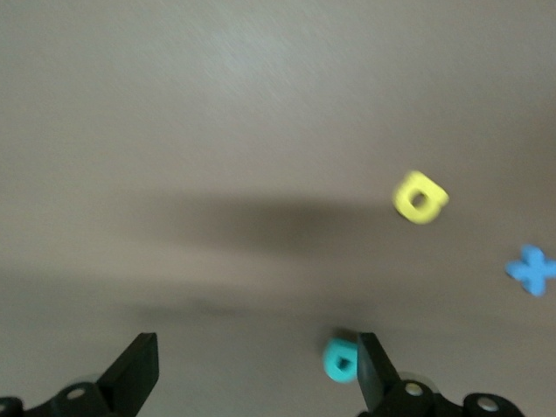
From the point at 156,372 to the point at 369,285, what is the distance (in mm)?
130

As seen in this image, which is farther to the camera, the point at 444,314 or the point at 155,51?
the point at 444,314

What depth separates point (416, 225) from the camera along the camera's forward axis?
0.665ft

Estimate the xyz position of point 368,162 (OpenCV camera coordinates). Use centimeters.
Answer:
(5.2, -2.7, 19.5)

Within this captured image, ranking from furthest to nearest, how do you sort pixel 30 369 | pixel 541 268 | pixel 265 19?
pixel 30 369 → pixel 541 268 → pixel 265 19

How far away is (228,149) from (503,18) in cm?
16.2

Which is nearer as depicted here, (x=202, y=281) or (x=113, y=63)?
(x=113, y=63)

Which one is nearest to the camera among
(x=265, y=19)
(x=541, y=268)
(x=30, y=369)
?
(x=265, y=19)

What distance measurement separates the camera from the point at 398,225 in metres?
0.203

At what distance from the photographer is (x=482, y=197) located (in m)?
0.199

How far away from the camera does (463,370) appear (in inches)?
8.85

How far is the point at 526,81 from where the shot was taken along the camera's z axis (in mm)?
185

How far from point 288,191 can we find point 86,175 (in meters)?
0.117

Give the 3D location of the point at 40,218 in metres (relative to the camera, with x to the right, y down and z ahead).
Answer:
(-0.142, 0.006, 0.201)

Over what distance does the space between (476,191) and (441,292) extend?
0.066 meters

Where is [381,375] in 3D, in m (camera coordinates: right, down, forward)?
(0.035, 0.057, 0.114)

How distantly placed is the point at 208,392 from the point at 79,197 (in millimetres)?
151

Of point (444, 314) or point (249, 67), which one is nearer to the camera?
point (249, 67)

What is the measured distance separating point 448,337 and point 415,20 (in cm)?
19.2

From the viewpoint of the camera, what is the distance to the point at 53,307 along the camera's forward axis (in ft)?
0.700

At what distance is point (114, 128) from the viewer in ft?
0.623

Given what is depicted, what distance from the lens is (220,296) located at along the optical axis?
21.2 centimetres

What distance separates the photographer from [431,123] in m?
0.190
